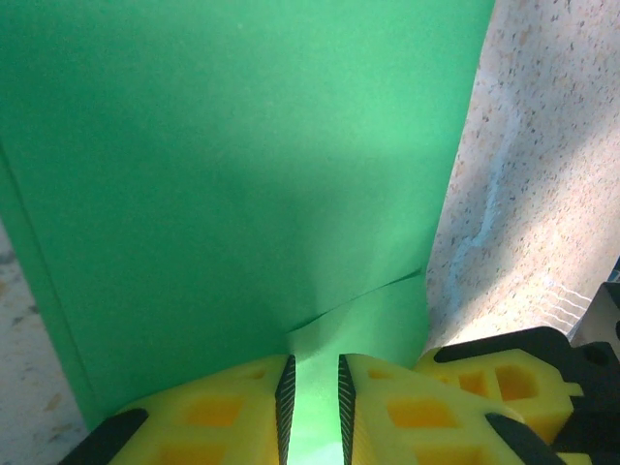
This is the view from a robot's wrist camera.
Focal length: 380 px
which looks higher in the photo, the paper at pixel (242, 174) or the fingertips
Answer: the paper at pixel (242, 174)
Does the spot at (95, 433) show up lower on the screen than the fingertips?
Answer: yes
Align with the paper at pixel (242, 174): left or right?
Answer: left
